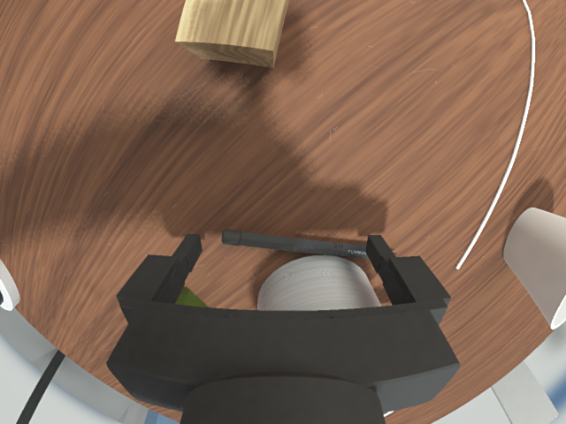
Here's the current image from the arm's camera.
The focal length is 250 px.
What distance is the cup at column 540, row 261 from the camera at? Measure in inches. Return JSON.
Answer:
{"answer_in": 4.6}
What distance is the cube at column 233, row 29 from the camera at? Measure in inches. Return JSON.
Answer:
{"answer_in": 2.9}
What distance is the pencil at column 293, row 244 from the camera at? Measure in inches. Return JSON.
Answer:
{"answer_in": 5.7}
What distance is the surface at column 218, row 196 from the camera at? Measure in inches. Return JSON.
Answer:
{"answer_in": 5.5}
